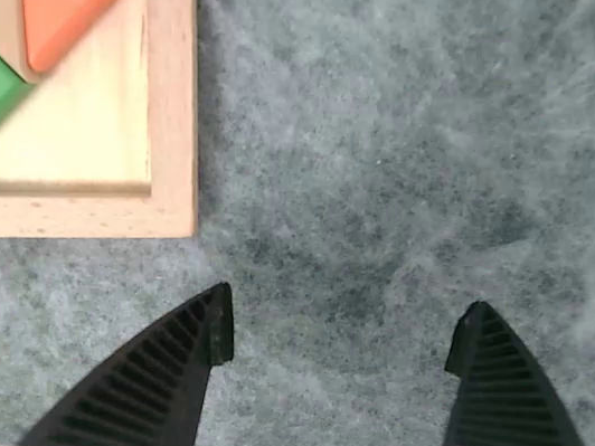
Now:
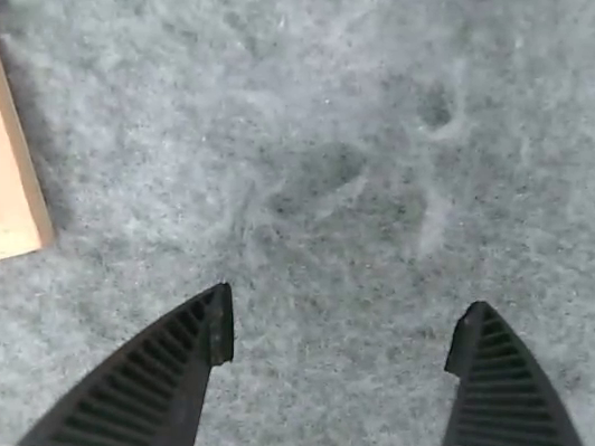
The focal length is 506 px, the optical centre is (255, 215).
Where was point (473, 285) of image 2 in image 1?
[589, 370]
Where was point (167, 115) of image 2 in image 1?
[348, 128]
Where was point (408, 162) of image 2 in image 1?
[572, 238]
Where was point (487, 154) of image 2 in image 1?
out of view
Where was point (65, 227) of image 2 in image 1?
[208, 216]
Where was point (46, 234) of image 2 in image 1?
[196, 222]
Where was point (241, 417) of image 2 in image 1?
out of view
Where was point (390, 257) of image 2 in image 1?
[523, 326]
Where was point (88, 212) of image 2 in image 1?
[236, 207]
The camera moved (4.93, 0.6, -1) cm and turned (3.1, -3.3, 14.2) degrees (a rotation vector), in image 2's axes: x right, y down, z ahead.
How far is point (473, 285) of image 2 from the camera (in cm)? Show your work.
Match in image 1: (589, 370)
Lens distortion: small
Without the rotation = (589, 370) rotated by (-3.1, 3.3, -14.2) degrees = (671, 311)
Shift in x = 671 - 473 = 198 px
Pixels from centre = 671 - 255 = 416 px
Depth = (focal length · move right - pixels from centre · move ahead) / shift = (506 · 4.93 - 416 · (-1)) / 198 = (2494.58 - (-416)) / 198 = 2910.58 / 198 = 14.7 cm
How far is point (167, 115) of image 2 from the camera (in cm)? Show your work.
Match in image 1: (348, 128)
Lens distortion: small
Without the rotation = (348, 128) rotated by (-3.1, 3.3, -14.2) degrees = (356, 131)
Shift in x = 356 - 167 = 189 px
Pixels from centre = 356 - 255 = 101 px
Depth = (focal length · move right - pixels from centre · move ahead) / shift = (506 · 4.93 - 101 · (-1)) / 189 = (2494.58 - (-101)) / 189 = 2595.58 / 189 = 13.7 cm
